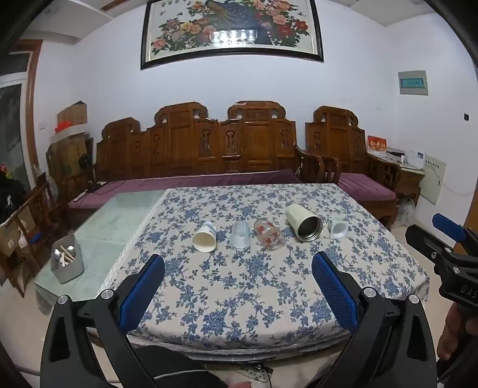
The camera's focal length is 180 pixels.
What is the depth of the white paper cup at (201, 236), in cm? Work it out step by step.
Actual size ≈ 6.7 cm
Opposite edges: (193, 236), (216, 236)
Size in the image = 216 − 193 = 23 px
Distance from the camera = focal length × actual size ÷ size in the image = 180 × 6.7 ÷ 23 = 52.4 cm
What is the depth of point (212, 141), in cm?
156.5
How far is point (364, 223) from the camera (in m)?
0.61
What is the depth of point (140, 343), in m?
0.29
